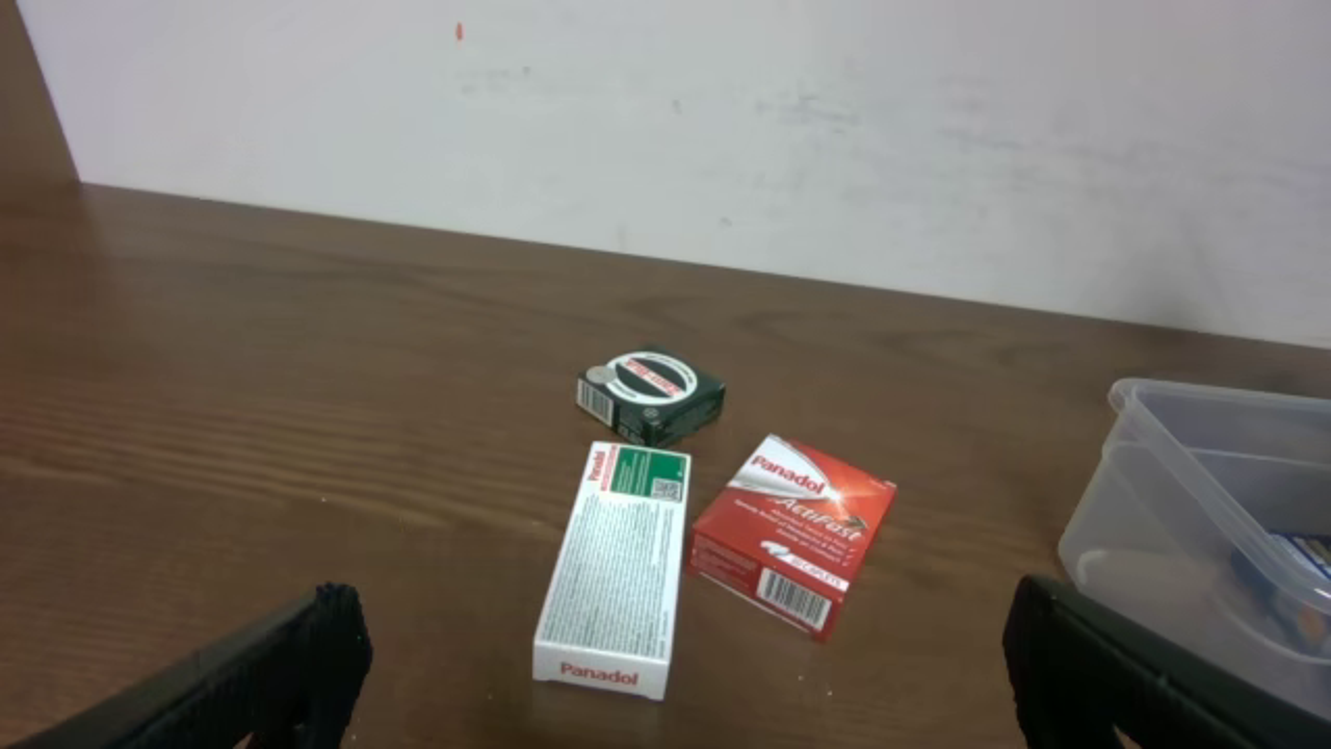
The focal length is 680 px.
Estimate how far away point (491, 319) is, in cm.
48.3
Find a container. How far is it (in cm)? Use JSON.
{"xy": [1198, 591], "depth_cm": 24.9}
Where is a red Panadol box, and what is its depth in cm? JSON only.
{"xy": [787, 527], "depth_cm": 30.1}
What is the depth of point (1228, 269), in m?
0.584
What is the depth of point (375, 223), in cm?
60.0
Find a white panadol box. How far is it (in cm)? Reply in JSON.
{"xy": [608, 614], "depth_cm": 25.7}
